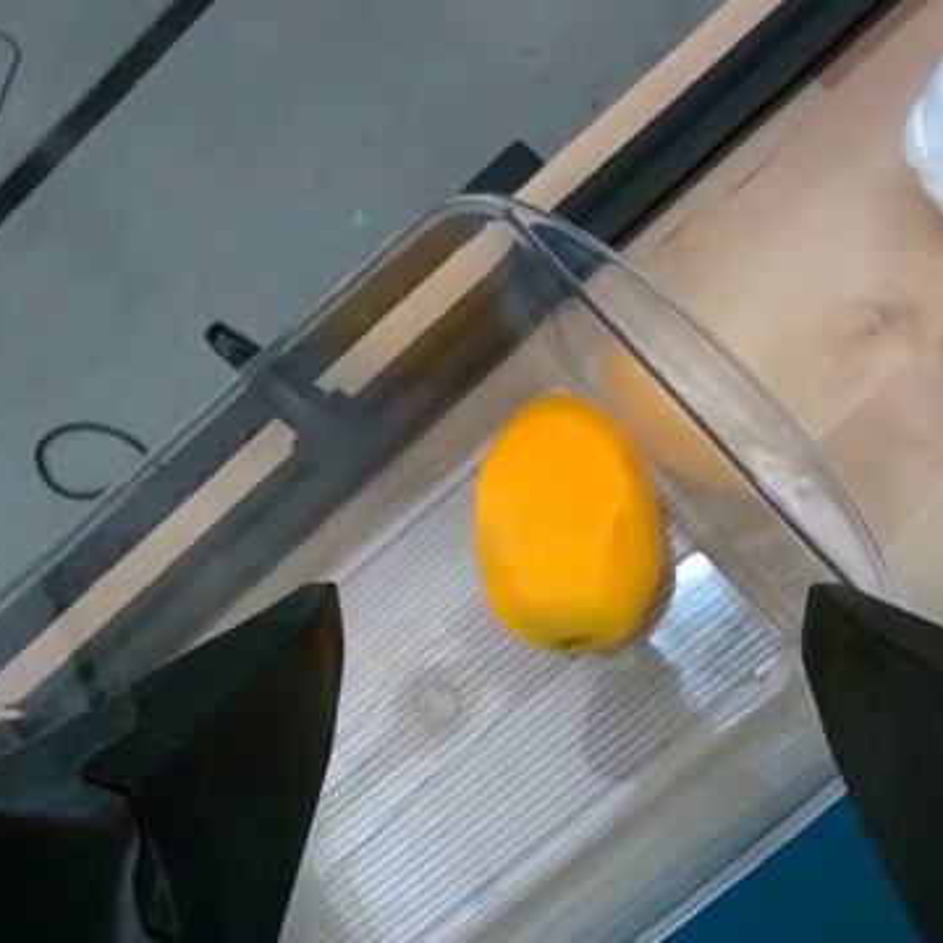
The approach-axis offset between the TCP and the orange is 4.5 inches.
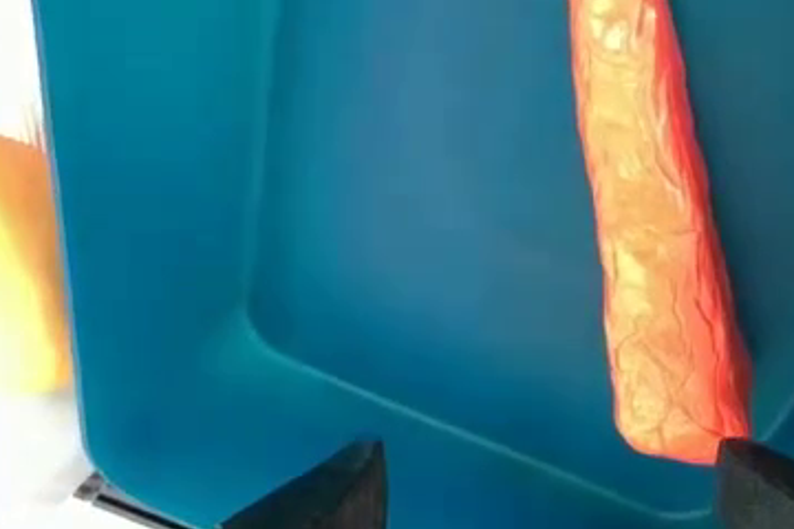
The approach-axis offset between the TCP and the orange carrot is 2.4 inches.
